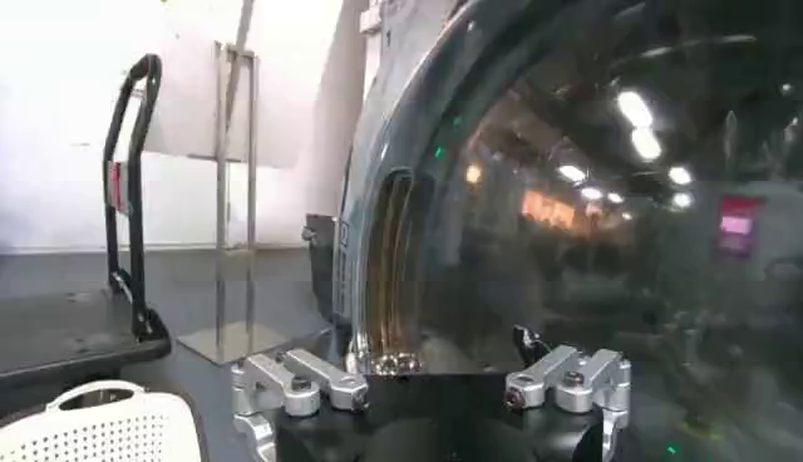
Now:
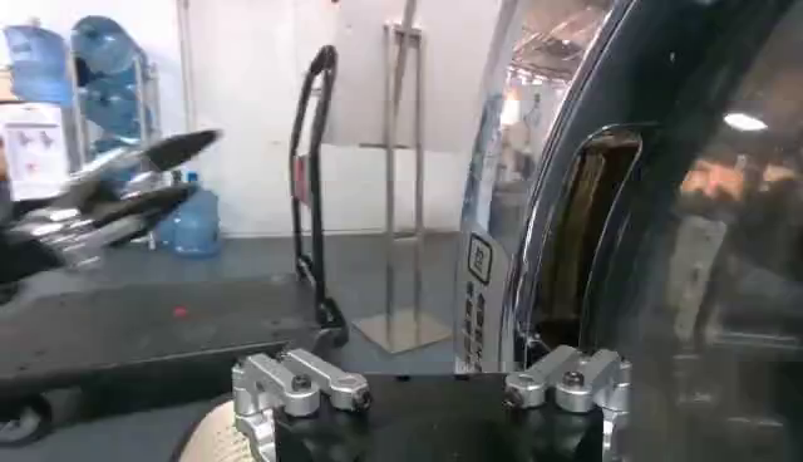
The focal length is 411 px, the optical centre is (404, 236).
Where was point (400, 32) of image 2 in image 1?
[233, 51]
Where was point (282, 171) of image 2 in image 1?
[92, 178]
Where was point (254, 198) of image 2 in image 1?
[50, 208]
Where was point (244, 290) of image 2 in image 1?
[36, 310]
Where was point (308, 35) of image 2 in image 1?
[128, 30]
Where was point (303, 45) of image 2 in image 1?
[122, 40]
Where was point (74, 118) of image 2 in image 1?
out of view
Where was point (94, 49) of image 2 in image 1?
out of view
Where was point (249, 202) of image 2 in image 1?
[42, 212]
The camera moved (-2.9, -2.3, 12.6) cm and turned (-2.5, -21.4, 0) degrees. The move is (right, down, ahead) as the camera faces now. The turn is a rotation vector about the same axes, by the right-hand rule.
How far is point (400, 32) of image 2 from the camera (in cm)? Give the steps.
Same point in image 1: (233, 51)
Lens distortion: small
Corrected for the turn = (233, 51) rotated by (2.5, 21.4, 0) degrees = (394, 44)
Disparity in y = 44 - 32 = 12 px
Pixels from centre = 44 - 236 = -192 px
Depth = (focal length * move down - pixels from centre * move ahead) / disparity = (411 * (-2.3) - (-192) * 12.6) / 12 = (-945.3 - (-2419.2)) / 12 = 1473.9 / 12 = 122.8 cm
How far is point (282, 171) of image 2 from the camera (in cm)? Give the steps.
Same point in image 1: (92, 178)
Lens distortion: small
Corrected for the turn = (92, 178) rotated by (2.5, 21.4, 0) degrees = (287, 171)
Disparity in x = 287 - 282 = 5 px, too small to triangulate
Depth by eye ~ 310.1 cm
